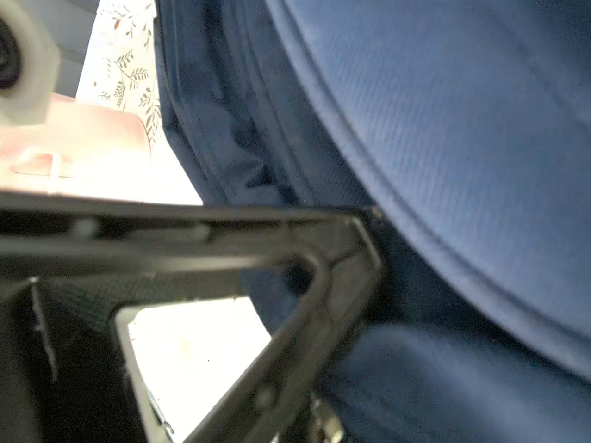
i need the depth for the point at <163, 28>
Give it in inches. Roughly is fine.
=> 6 in
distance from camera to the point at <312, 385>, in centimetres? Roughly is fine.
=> 7 cm
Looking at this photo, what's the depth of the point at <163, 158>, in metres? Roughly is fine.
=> 0.26 m
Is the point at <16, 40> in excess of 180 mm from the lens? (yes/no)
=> no
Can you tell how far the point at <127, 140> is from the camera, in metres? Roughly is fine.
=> 0.26 m
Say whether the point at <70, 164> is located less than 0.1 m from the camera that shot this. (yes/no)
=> no
